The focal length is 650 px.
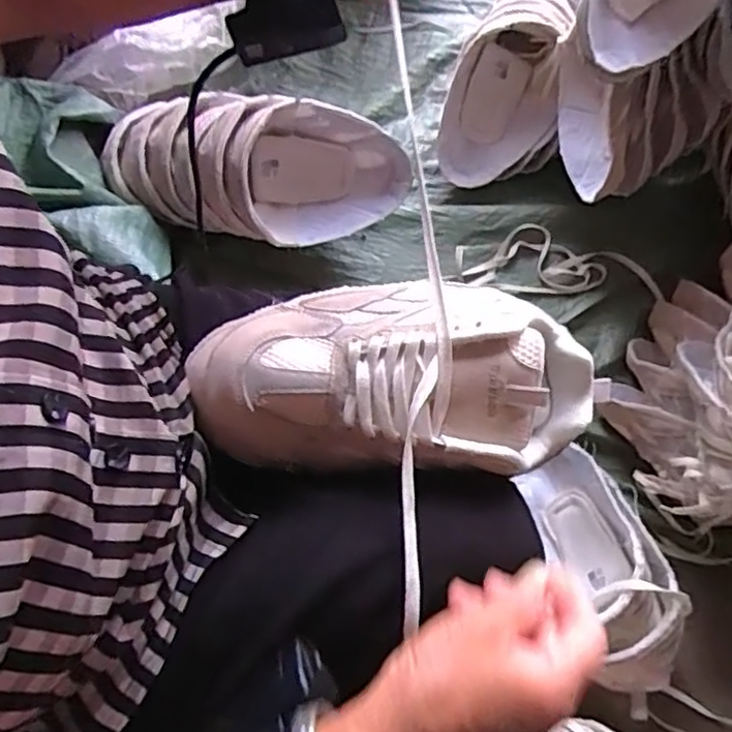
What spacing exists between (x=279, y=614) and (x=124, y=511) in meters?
0.111

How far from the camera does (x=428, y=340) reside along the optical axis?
39.3 centimetres

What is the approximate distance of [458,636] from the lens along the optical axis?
30.9 cm

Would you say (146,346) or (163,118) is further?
(163,118)

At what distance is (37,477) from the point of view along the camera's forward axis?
0.807ft

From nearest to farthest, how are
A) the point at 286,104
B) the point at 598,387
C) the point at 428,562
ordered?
the point at 428,562 → the point at 598,387 → the point at 286,104

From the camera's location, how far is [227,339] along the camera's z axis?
0.418m

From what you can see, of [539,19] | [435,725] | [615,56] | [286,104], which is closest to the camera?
[435,725]

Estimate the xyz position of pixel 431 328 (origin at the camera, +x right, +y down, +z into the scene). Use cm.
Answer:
(4.0, -2.3, 39.9)

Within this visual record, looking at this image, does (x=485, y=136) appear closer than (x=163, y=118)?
No

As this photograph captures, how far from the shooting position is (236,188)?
0.769 meters

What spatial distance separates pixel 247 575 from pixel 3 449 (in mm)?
185

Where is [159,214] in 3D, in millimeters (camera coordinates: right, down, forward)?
(-265, -195, 842)

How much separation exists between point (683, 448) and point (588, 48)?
0.443 metres

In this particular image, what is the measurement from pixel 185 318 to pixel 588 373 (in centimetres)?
27.4

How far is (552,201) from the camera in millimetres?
936

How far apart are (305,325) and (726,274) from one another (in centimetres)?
66.7

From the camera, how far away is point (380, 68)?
1.026m

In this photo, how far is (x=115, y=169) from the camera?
2.713 feet

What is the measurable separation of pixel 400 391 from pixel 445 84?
78.6 cm

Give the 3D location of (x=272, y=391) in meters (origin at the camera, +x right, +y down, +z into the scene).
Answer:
(-0.057, 0.015, 0.400)

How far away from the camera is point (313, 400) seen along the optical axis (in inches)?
15.91

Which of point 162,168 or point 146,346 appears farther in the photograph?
point 162,168
